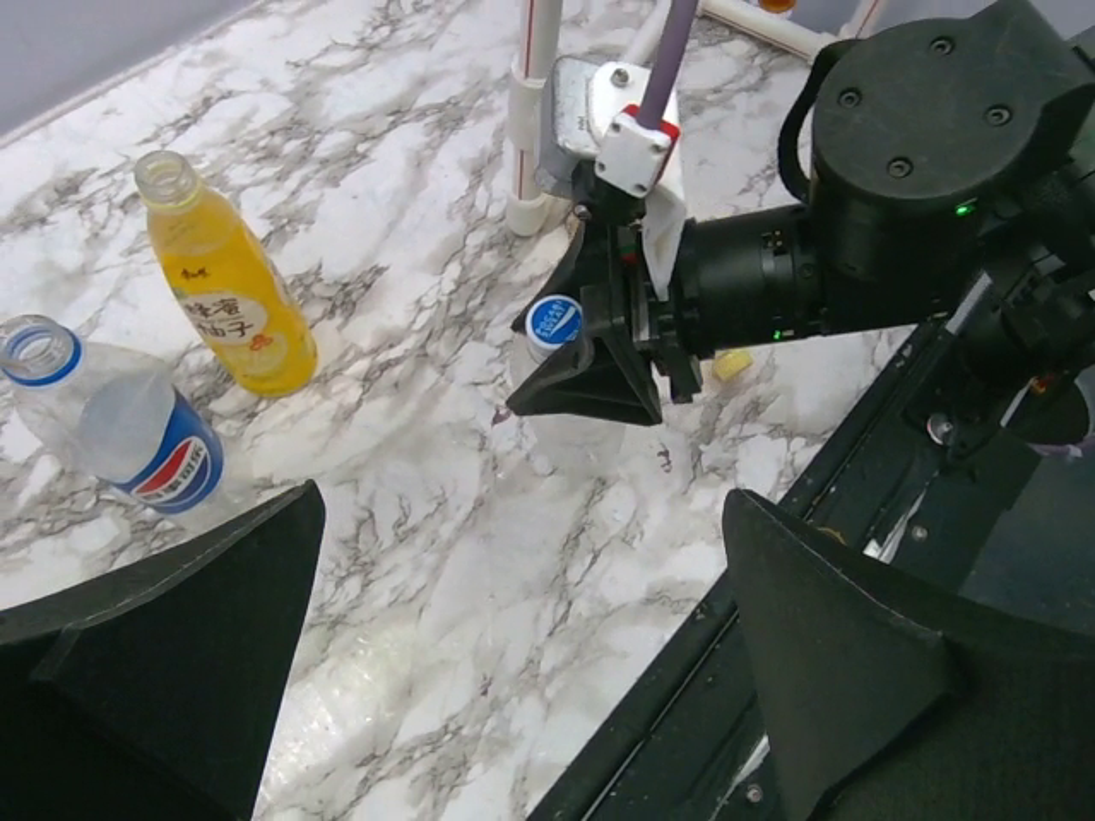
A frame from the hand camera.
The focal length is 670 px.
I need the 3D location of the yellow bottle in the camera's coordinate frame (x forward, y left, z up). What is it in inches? 15.8, 7.8, 3.2
